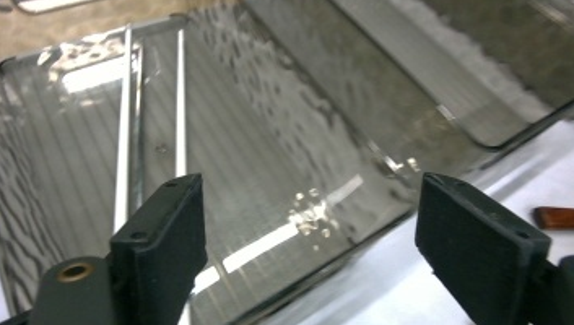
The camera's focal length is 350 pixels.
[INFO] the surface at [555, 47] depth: 26cm
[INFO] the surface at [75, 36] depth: 28cm
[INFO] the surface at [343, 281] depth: 21cm
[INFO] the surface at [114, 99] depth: 25cm
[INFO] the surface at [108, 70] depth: 27cm
